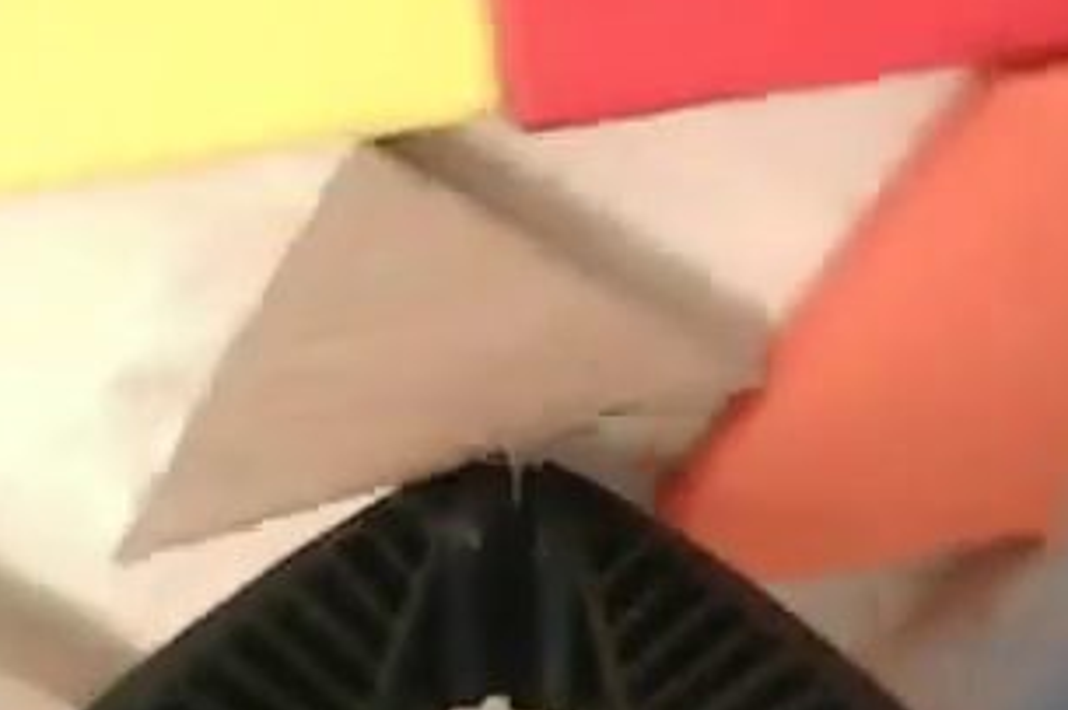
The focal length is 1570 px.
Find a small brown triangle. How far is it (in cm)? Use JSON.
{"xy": [425, 334], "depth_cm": 10.7}
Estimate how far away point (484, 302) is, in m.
0.107
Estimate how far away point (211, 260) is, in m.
0.113
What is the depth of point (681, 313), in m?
0.115
